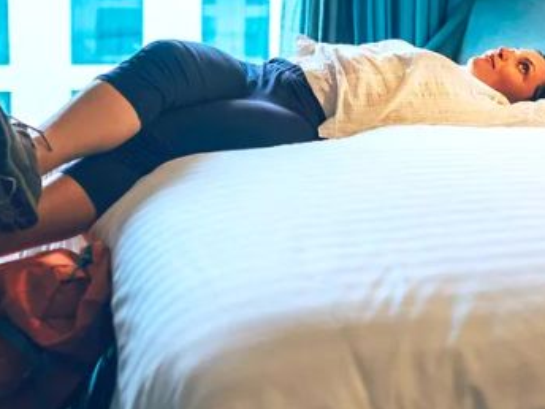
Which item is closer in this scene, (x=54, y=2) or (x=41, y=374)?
(x=41, y=374)

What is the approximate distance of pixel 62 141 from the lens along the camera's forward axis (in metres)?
2.04

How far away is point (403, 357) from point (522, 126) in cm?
139

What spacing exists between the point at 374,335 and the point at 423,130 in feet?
3.52

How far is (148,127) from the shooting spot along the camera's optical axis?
2.17 m

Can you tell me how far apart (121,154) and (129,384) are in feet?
3.12

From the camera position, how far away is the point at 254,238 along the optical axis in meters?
1.41

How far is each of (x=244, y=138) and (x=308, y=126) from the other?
18cm

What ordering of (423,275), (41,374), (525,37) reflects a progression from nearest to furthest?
(423,275)
(41,374)
(525,37)

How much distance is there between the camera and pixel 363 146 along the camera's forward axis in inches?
80.5

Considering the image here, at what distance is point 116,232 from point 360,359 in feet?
2.35

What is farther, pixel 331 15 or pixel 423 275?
pixel 331 15

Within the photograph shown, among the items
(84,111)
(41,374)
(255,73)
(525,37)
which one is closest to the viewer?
(41,374)

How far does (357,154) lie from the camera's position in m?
1.96

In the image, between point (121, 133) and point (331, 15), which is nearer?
point (121, 133)

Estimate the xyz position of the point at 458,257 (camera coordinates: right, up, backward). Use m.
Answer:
(0.23, -0.07, -1.34)

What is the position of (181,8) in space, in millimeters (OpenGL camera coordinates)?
(-407, 874, -4876)

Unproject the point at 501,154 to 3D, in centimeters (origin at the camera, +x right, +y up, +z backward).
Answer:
(41, 9, -195)

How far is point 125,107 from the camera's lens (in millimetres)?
2117

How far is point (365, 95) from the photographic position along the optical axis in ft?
7.86

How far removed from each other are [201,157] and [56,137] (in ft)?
0.92

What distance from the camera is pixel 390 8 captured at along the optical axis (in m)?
4.12

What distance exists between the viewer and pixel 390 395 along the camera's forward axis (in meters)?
1.16
